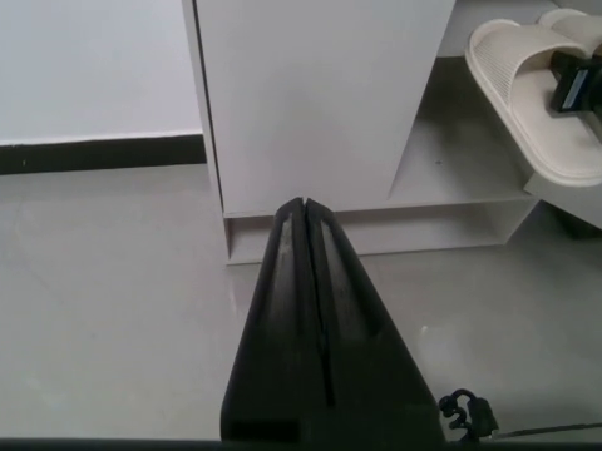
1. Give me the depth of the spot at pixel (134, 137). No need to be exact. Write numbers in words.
sixty-six centimetres
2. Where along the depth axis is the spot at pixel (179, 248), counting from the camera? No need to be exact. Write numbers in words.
sixty-two centimetres
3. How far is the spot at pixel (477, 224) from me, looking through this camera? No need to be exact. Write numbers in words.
sixty-seven centimetres
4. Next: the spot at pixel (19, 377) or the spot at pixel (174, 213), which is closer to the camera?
the spot at pixel (19, 377)
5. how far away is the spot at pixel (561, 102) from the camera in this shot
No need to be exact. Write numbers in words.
thirty-five centimetres
